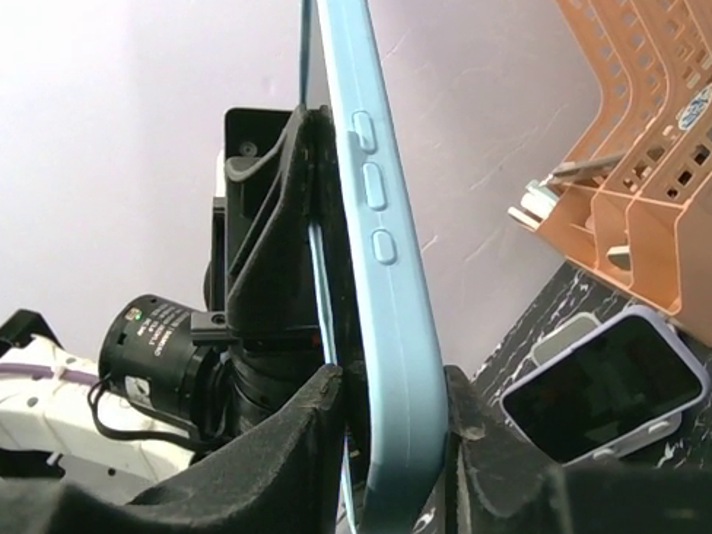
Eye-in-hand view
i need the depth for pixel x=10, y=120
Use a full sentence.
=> From the viewpoint of this photo, pixel x=10, y=120 is 30.6 inches away.
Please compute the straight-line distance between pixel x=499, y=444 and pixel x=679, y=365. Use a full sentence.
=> From pixel x=499, y=444 to pixel x=679, y=365 it is 13.6 inches.
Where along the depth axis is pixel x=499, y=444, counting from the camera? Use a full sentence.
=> The depth of pixel x=499, y=444 is 3.6 inches.
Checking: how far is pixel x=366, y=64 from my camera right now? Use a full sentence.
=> Pixel x=366, y=64 appears at a camera distance of 5.9 inches.
